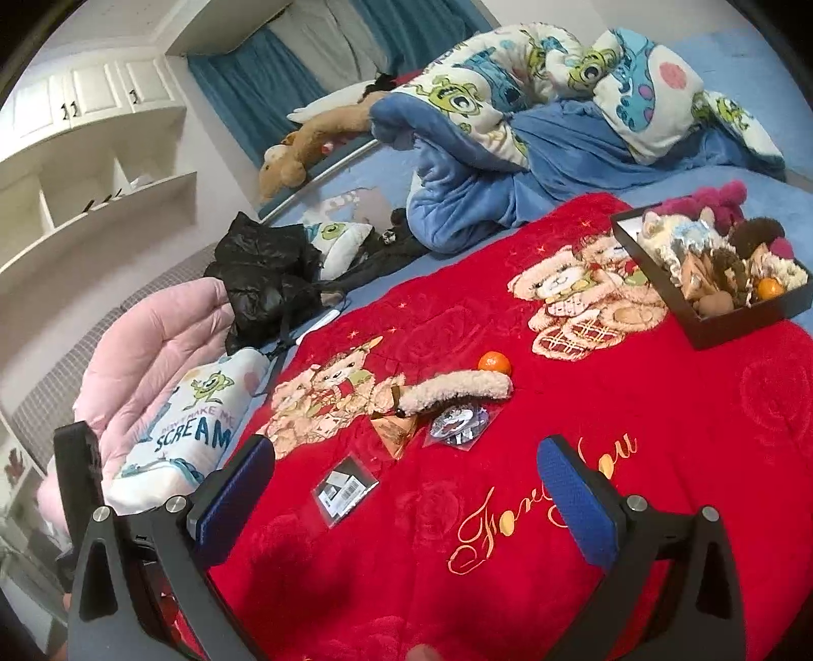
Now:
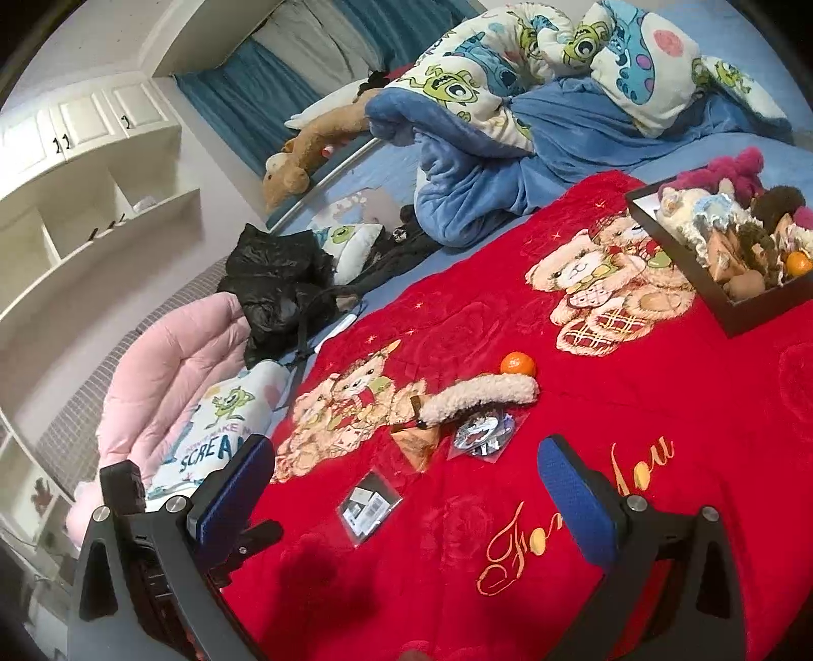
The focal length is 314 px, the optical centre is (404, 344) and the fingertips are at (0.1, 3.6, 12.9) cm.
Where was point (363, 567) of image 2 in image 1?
[337, 546]
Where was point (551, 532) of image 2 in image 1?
[519, 514]
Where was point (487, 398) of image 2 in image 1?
[464, 391]
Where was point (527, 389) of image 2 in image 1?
[502, 386]
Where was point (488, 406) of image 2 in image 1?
[465, 399]
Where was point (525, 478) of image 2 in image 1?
[497, 466]
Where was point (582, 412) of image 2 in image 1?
[553, 409]
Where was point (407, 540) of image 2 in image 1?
[381, 521]
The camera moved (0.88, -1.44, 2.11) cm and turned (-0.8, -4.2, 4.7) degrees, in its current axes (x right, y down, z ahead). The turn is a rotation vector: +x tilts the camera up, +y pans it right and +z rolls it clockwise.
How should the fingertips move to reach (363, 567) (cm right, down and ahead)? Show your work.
In image 1: (337, 546)
Lens distortion: too large to triangulate
Depth ≈ 25.3 cm
Right of the camera ≈ -4.1 cm
Down from the camera ≈ 22.2 cm
From the fingertips = (right, down, depth) - fingertips = (-4.1, 22.2, 25.3) - (0.1, 3.6, 12.9) = (-4.2, 18.6, 12.4) cm
Is that point where the fingertips would close? no
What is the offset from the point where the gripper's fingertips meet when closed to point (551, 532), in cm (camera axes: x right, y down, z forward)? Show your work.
In image 1: (519, 514)
Lens distortion: too large to triangulate
Depth ≈ 18.0 cm
Right of the camera ≈ 10.6 cm
Down from the camera ≈ 13.6 cm
From the fingertips = (right, down, depth) - fingertips = (10.6, 13.6, 18.0) - (0.1, 3.6, 12.9) = (10.5, 10.0, 5.1) cm
Is that point where the fingertips would close? no
